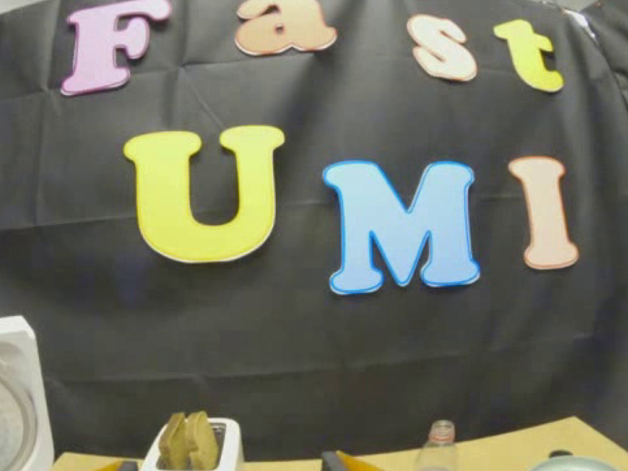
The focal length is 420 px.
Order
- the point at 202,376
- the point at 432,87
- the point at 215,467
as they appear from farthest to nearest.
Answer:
the point at 432,87, the point at 202,376, the point at 215,467

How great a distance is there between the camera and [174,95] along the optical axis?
0.883 metres

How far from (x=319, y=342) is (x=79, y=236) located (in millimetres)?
592

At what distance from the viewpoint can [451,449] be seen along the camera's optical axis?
0.454 m

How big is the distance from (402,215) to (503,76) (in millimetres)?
557

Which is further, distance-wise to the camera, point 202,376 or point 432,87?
point 432,87

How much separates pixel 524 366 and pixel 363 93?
33.33 inches

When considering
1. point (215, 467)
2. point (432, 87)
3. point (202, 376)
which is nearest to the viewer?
point (215, 467)

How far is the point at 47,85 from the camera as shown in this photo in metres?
0.829

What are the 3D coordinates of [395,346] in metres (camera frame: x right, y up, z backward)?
(0.191, -0.274, -0.889)

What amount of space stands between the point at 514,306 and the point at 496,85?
633 mm

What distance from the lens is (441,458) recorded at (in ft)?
1.470

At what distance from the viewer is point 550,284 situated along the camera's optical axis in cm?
94.2

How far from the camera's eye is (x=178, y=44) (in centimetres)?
89.3

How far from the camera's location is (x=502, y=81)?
0.969 m

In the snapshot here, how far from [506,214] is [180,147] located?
0.776 metres

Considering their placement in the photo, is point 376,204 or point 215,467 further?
point 376,204

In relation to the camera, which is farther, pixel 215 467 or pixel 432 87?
pixel 432 87

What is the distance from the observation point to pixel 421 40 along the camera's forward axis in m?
0.963

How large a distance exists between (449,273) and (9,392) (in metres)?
0.876

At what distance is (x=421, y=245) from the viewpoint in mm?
920

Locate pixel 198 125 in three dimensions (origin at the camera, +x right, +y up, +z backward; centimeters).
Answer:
(-24.9, 28.8, -88.5)

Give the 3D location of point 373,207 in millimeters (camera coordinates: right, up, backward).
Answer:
(134, 71, -914)
